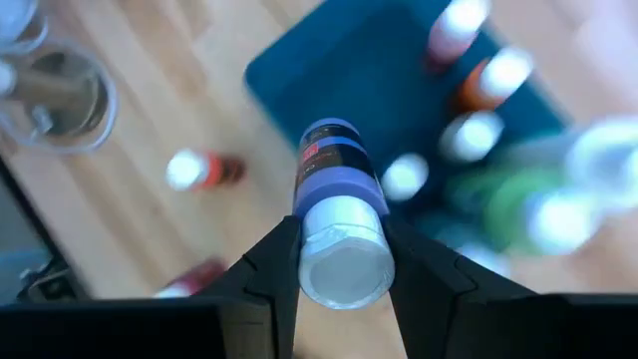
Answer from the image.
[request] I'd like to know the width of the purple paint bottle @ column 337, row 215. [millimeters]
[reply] It measures about 28 millimeters.
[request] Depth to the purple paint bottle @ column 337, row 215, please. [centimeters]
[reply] That's 9.0 centimeters.
